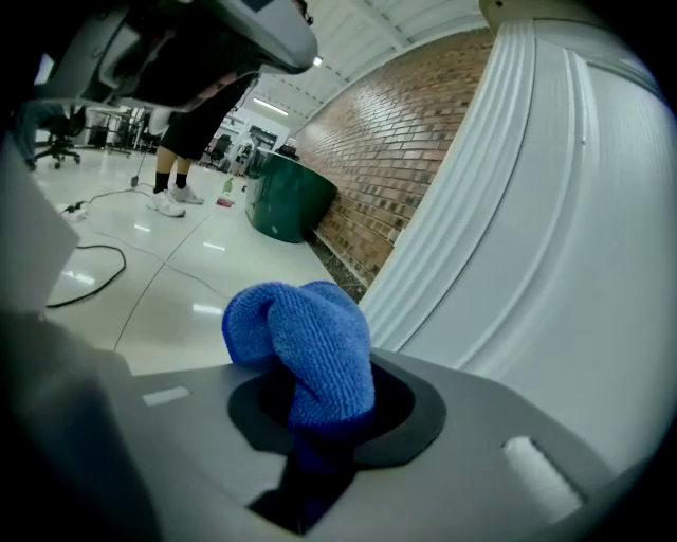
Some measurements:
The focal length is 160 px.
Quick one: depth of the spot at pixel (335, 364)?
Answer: 5.8 cm
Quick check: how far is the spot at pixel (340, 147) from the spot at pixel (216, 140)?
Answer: 473.1 cm
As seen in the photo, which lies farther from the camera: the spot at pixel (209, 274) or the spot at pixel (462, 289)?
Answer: the spot at pixel (209, 274)
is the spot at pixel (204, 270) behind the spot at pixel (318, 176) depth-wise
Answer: no
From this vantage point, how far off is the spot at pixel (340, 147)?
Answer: 134.2 cm
